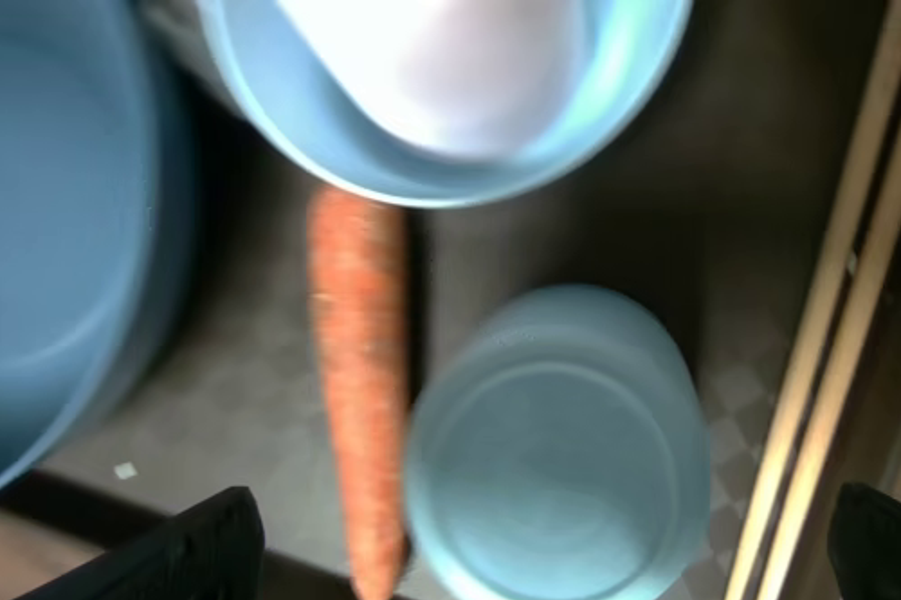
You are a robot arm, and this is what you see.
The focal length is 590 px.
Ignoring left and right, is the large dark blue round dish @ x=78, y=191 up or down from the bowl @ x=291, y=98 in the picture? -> down
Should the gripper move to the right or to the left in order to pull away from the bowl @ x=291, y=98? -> right
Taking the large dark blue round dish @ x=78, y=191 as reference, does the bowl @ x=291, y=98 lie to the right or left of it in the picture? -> right
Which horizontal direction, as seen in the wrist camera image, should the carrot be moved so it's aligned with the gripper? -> right
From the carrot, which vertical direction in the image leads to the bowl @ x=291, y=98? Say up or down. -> up
